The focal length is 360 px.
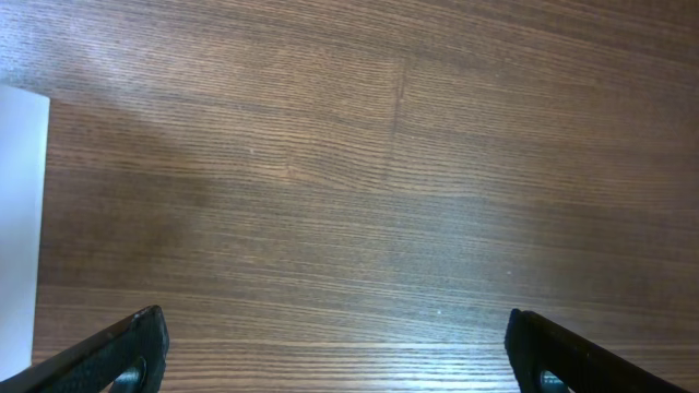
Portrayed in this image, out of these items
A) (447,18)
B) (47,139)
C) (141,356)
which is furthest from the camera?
(447,18)

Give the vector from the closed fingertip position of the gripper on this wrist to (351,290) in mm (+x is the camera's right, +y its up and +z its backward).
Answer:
(4, -39, -179)

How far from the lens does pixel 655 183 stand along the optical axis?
1.028ft

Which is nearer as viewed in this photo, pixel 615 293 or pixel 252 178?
pixel 252 178

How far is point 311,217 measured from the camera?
0.869 feet

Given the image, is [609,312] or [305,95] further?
[609,312]

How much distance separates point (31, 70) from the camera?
0.229m

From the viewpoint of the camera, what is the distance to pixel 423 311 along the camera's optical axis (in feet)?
0.933

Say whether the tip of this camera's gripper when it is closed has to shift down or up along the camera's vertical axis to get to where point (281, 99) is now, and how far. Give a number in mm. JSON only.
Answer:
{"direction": "up", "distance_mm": 104}

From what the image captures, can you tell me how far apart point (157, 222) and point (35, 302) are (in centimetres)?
9.6

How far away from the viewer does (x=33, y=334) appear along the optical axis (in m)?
0.239

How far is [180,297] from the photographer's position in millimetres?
254

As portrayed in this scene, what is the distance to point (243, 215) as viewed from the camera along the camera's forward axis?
0.843 feet

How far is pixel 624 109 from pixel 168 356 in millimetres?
419

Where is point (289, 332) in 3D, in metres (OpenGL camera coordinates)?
(-0.043, -0.104, -0.268)

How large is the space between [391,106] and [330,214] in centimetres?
9.4

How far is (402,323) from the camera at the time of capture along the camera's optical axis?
0.926ft

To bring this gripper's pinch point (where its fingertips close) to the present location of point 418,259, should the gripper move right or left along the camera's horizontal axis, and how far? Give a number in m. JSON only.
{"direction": "right", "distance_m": 0.058}

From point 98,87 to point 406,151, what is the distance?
220mm

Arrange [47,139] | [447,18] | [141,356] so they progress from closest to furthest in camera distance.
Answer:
[141,356] < [47,139] < [447,18]

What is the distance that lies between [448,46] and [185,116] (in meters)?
0.203

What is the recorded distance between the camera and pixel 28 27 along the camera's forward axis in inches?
8.95

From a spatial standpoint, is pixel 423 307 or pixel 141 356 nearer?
pixel 141 356

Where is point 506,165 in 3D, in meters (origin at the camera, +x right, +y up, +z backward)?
(0.131, 0.024, -0.288)

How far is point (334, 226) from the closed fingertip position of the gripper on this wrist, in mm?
174

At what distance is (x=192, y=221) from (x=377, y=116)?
0.155 meters

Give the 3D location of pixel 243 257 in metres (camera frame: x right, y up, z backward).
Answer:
(-0.075, -0.045, -0.259)
